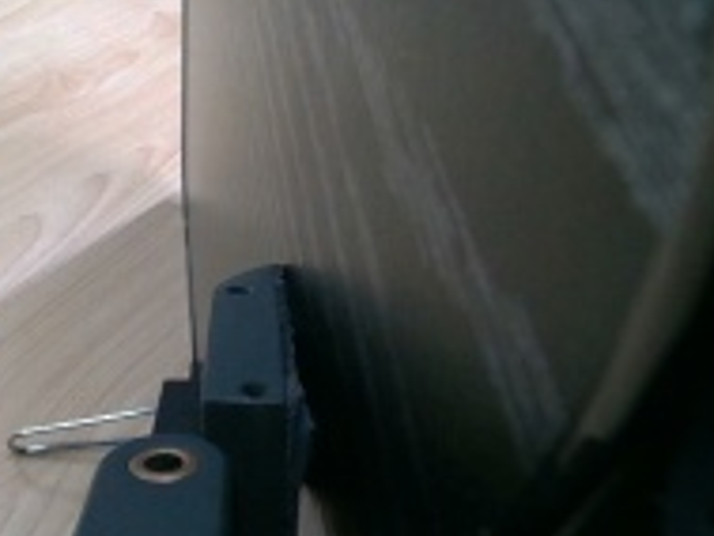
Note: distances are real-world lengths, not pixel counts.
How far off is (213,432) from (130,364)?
0.27m

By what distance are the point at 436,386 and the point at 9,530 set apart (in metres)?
0.25

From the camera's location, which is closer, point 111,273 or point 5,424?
point 5,424

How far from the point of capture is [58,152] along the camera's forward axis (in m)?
0.39

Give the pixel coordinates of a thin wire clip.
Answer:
[81,432]

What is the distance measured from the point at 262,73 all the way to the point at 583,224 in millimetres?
129

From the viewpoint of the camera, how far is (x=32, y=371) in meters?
0.31

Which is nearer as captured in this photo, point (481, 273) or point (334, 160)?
point (481, 273)

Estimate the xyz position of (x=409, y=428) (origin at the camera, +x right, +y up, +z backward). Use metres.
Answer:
(0.004, -0.014, -0.071)

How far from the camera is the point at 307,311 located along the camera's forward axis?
4.34 inches

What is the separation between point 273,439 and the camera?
8.3 cm

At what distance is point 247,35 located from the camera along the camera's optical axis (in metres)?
0.18

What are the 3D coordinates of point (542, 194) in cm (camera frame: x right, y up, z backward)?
(1.1, 0.4, -5.1)

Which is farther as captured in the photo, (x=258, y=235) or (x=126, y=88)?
(x=126, y=88)

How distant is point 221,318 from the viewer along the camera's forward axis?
0.10m

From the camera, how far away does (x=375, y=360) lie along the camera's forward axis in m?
0.08

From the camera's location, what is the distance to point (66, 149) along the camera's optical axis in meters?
0.40

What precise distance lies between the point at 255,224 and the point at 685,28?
0.466ft
